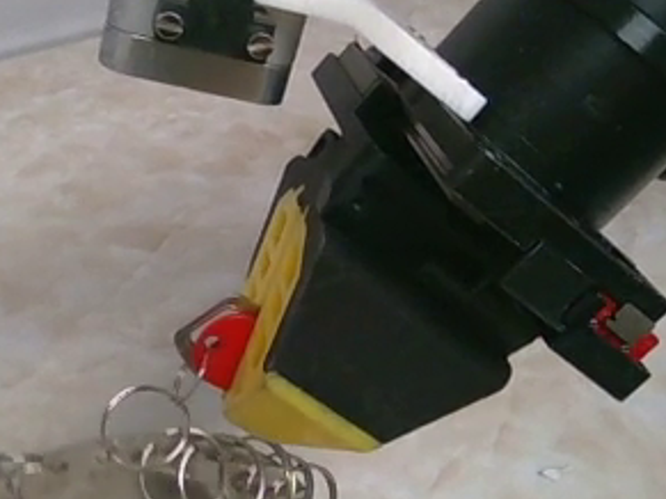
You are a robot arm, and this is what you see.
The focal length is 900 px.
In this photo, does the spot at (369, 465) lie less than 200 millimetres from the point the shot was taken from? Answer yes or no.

no

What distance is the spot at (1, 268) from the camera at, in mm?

It's 470 millimetres away.

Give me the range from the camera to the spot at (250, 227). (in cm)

Estimated at 53.0 centimetres.

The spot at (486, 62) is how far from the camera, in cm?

It's 19.8 centimetres away.

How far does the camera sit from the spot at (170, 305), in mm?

That's 467 millimetres.

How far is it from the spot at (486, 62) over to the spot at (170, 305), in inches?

11.9 inches

